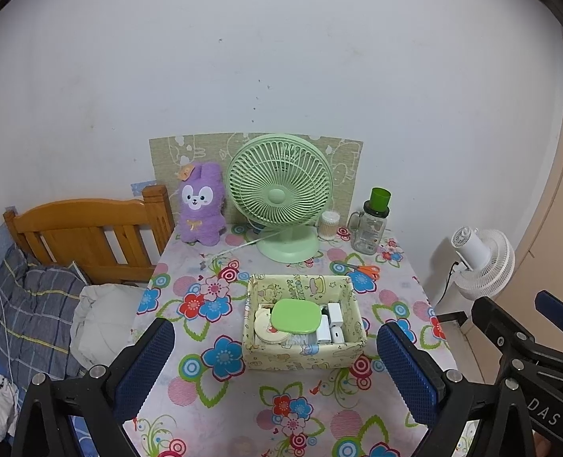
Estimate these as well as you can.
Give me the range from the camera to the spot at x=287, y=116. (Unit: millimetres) 588mm
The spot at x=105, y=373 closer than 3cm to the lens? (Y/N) N
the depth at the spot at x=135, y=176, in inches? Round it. 25in
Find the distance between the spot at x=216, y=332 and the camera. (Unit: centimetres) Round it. 45cm
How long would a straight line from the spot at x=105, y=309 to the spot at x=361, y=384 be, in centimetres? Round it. 64cm
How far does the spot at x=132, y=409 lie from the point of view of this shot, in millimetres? 59mm
